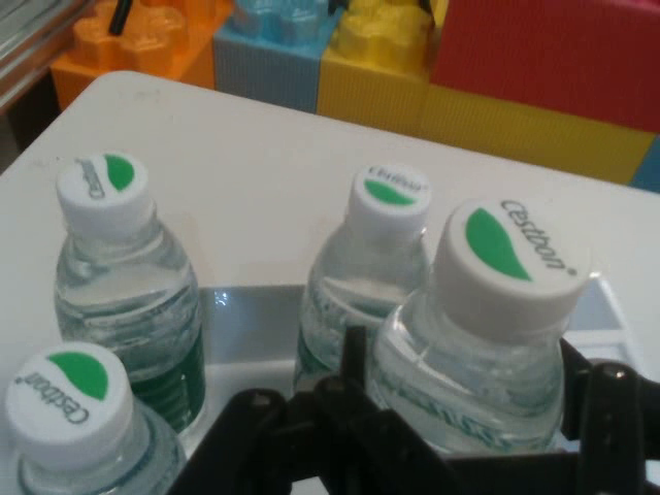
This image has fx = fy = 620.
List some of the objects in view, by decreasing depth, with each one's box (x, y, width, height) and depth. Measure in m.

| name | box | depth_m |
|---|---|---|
| blue toy block | [213, 0, 128, 113] | 0.865 |
| yellow toy block | [419, 86, 235, 98] | 0.856 |
| yellow toy block | [317, 0, 115, 135] | 0.851 |
| orange toy block | [51, 0, 181, 109] | 0.806 |
| red toy block | [431, 0, 229, 132] | 0.772 |
| white plastic tray | [187, 278, 457, 217] | 0.376 |

